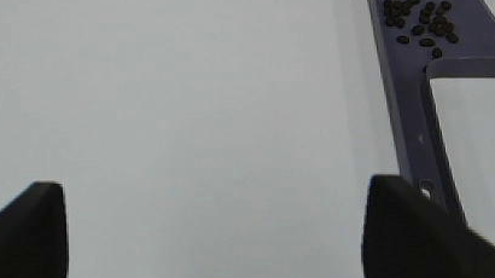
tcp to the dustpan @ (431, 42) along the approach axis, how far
approx. 35.1 centimeters
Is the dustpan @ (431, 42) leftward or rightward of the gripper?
right
